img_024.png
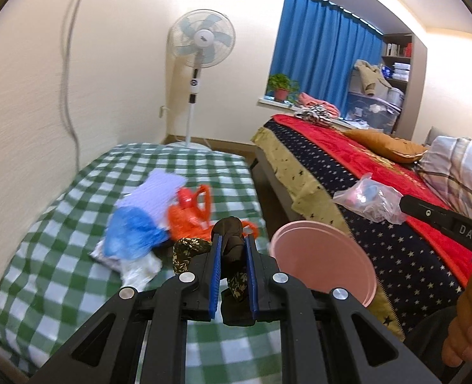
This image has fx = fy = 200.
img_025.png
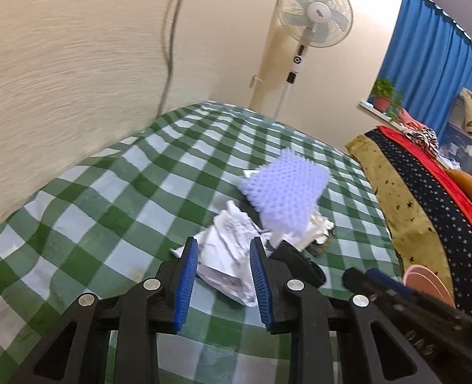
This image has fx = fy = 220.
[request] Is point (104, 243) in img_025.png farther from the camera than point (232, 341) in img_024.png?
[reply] Nope.
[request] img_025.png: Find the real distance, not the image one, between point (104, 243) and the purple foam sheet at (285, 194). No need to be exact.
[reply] About 8 inches.
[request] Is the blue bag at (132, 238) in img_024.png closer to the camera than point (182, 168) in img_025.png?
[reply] Yep.
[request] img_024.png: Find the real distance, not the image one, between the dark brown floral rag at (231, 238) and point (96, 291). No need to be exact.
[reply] About 9 inches.
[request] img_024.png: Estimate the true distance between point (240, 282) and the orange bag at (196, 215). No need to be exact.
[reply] About 8 inches.
